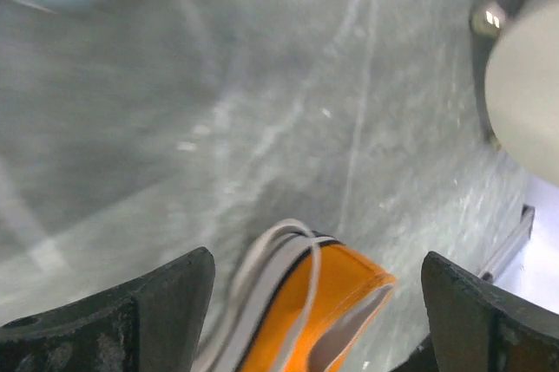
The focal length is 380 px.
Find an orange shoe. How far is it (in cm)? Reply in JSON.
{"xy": [310, 290], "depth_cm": 20.4}
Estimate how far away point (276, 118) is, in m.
0.207
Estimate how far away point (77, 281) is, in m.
0.159
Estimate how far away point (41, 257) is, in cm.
14.6
